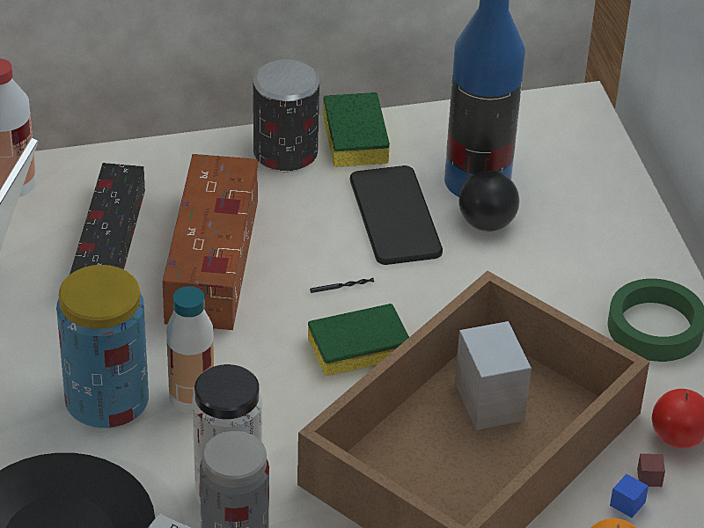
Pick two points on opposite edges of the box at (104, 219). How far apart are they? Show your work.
True span: about 5.2 cm
Opposite edges: (87, 214), (134, 228)
Apparent span = sqrt((134 - 87)^2 + (228 - 214)^2) = 49 px
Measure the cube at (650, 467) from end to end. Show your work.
True span: about 3.1 cm
Opposite edges: (650, 486), (651, 454)
Apparent span = sqrt((651 - 650)^2 + (486 - 454)^2) = 32 px
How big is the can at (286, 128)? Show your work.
True span: about 12.6 cm
Opposite edges: (286, 59), (286, 171)
Apparent span = 171 - 59 = 112 px
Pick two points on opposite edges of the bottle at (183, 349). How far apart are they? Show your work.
True span: about 4.5 cm
Opposite edges: (167, 349), (213, 349)
Apparent span = 213 - 167 = 46 px
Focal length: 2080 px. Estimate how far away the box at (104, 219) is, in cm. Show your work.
Distance from the camera = focal length * true span / apparent span = 2080 * 5.2 / 49 = 220.7 cm
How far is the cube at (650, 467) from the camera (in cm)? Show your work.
Distance from the camera = focal length * true span / apparent span = 2080 * 3.1 / 32 = 201.5 cm
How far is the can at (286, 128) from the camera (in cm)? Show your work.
Distance from the camera = focal length * true span / apparent span = 2080 * 12.6 / 112 = 234.0 cm
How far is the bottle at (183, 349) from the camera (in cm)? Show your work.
Distance from the camera = focal length * true span / apparent span = 2080 * 4.5 / 46 = 203.5 cm
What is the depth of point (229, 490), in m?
1.833
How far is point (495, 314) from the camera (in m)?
2.153
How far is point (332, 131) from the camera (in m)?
2.373
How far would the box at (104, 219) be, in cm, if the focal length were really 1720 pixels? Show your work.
Distance from the camera = focal length * true span / apparent span = 1720 * 5.2 / 49 = 182.5 cm
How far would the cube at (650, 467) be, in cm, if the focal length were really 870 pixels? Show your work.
Distance from the camera = focal length * true span / apparent span = 870 * 3.1 / 32 = 84.3 cm
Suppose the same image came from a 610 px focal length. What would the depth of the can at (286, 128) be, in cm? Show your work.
Distance from the camera = focal length * true span / apparent span = 610 * 12.6 / 112 = 68.6 cm
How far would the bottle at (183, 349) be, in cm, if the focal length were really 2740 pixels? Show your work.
Distance from the camera = focal length * true span / apparent span = 2740 * 4.5 / 46 = 268.0 cm
